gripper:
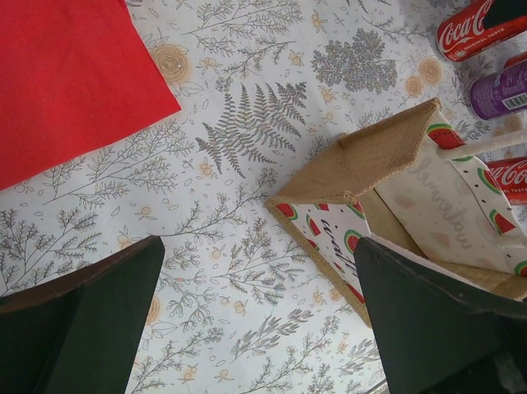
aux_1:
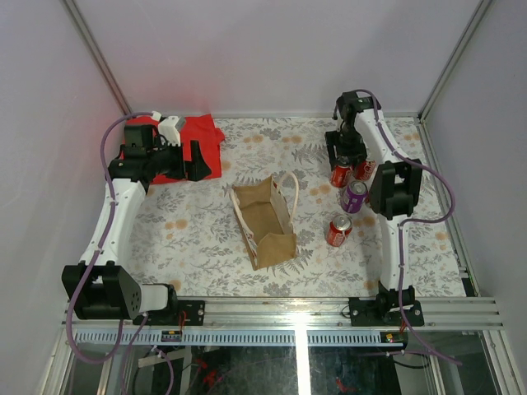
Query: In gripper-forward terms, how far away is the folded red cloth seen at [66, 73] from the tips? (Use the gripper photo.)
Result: Roughly 20.9 cm ahead of the tips.
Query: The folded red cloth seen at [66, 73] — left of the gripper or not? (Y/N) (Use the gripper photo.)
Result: Y
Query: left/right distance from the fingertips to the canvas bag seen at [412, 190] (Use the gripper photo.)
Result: 17.8 cm to the right or so.
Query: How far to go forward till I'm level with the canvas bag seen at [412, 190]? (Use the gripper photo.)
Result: Roughly 17.1 cm ahead of the tips.
